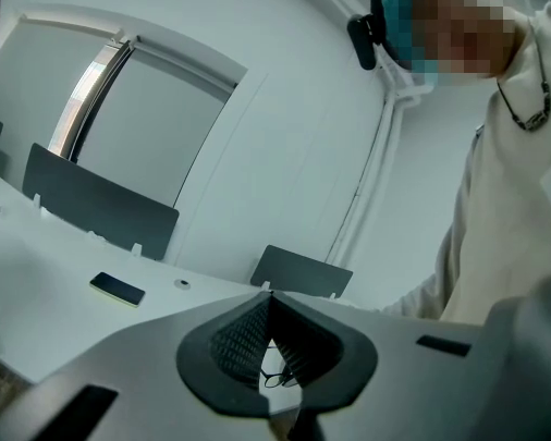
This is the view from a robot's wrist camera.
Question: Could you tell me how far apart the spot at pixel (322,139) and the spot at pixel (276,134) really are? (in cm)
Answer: 35 centimeters

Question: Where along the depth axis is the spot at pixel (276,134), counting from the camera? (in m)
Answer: 0.84 meters

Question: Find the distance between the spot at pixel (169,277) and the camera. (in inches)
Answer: 23 inches

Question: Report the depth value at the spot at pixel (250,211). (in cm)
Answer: 87 centimeters

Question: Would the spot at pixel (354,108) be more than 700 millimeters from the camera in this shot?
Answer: yes

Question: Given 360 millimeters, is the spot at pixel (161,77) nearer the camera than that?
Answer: no

